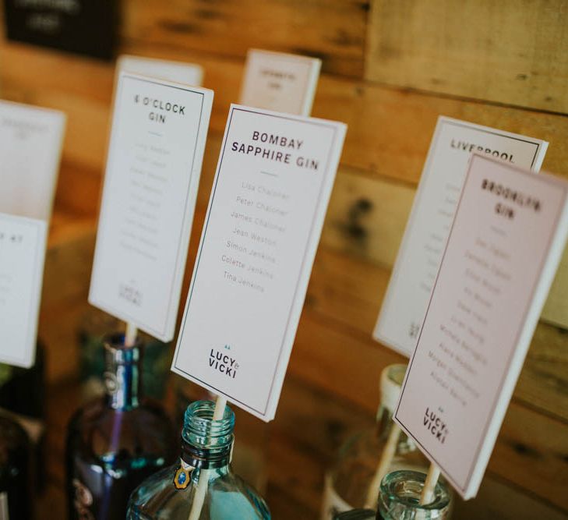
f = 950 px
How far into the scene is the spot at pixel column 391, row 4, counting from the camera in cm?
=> 79.1 centimeters
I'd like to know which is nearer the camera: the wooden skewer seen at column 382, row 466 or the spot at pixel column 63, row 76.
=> the wooden skewer seen at column 382, row 466
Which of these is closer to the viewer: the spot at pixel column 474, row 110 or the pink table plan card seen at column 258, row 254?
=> the pink table plan card seen at column 258, row 254
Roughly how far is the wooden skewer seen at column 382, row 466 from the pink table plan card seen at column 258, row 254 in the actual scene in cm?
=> 21.5 centimeters
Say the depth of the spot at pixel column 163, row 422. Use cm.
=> 78.6 centimeters
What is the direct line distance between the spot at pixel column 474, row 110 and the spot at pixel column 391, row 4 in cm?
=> 11.5 centimeters
